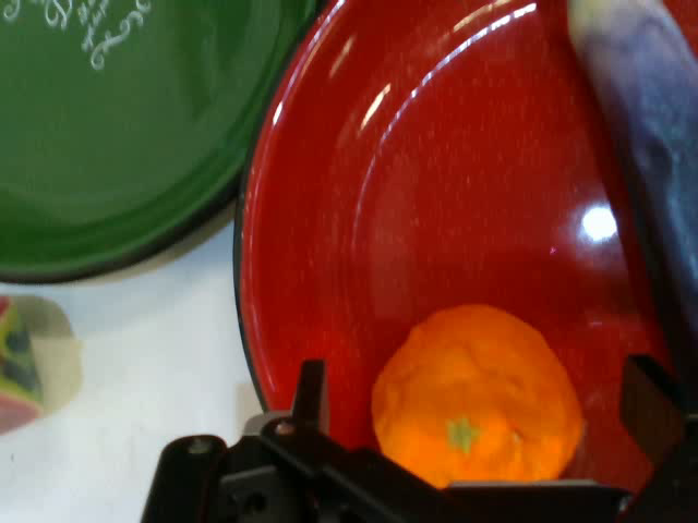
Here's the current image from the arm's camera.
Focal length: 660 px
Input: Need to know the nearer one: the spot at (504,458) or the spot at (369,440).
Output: The spot at (504,458)
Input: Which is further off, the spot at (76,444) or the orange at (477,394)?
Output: The spot at (76,444)
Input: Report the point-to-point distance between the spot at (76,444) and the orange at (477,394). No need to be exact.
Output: 170mm
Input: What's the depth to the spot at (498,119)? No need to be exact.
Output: 230mm
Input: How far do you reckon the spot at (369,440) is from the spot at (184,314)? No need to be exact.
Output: 86mm
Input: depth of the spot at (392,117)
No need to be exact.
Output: 235mm
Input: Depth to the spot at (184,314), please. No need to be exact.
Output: 257mm
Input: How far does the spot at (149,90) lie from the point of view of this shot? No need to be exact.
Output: 256mm
